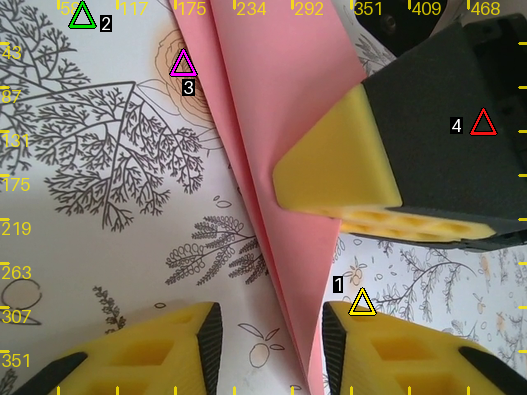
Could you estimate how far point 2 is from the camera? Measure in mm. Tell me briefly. 97 millimeters from the camera.
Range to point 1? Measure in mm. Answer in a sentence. The camera is 153 millimeters from point 1.
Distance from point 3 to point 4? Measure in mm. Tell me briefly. Around 98 millimeters, point to point.
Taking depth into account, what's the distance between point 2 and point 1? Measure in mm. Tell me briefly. ~157 millimeters
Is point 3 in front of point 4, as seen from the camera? Nope
